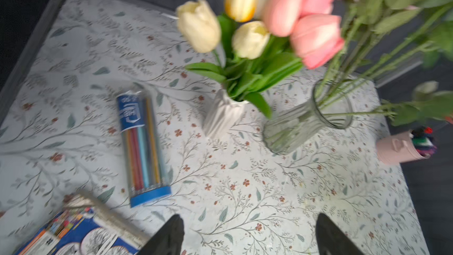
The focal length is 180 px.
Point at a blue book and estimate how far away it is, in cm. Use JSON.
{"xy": [64, 248], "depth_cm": 26.1}
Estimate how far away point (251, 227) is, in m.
0.400
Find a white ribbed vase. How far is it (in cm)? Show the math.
Pixel: (225, 114)
Edge pixels: (208, 110), (235, 123)
Apparent size = √((235 − 208)² + (123 − 110)²) = 30 px
Actual size ≈ 5.7 cm
Distance from the camera = focal length × actual size ÷ apparent size = 180 × 5.7 ÷ 30 = 34.2 cm
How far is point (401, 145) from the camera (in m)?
0.588
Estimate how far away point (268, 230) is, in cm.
41.3
